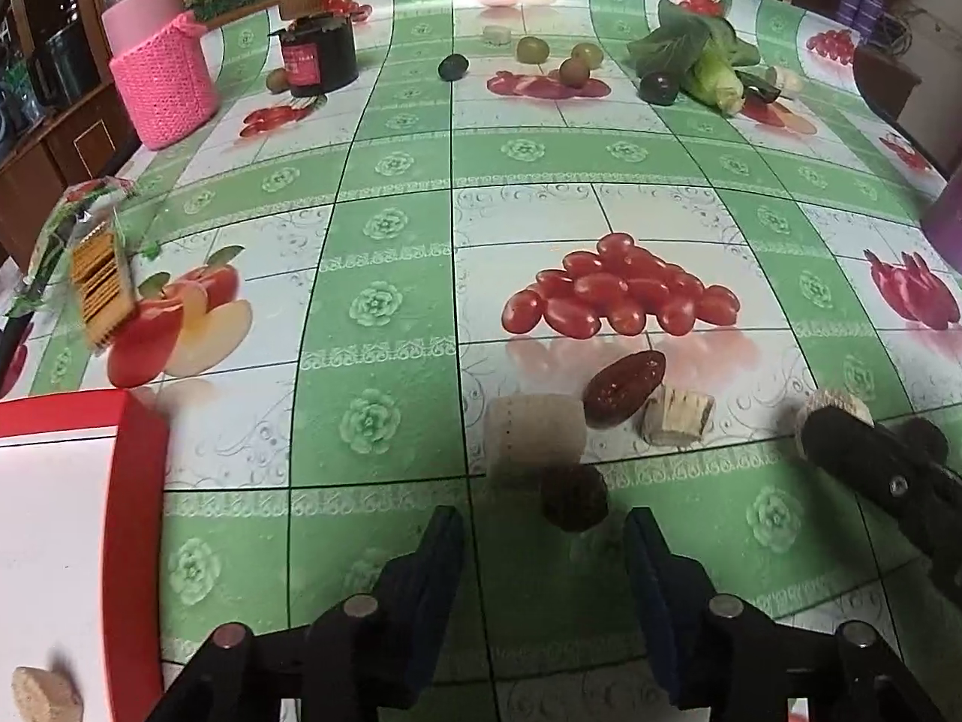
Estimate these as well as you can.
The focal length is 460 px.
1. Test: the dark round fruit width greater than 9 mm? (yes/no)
yes
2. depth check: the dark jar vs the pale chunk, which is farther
the dark jar
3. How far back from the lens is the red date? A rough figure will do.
138 mm
